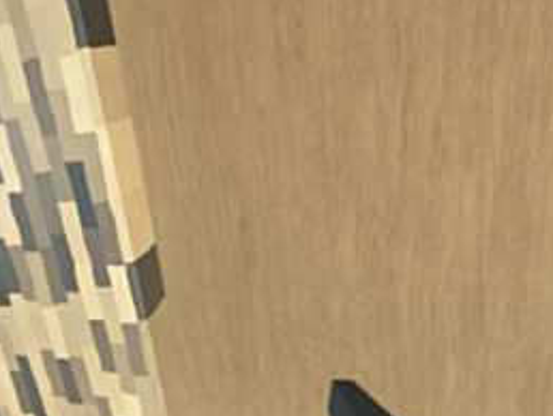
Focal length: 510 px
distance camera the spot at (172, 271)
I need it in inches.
46.2

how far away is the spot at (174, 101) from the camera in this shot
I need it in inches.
41.5

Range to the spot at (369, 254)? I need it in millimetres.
1079

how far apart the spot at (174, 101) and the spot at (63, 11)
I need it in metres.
0.874

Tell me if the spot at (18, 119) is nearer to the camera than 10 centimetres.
no

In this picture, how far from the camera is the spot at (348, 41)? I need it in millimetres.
974

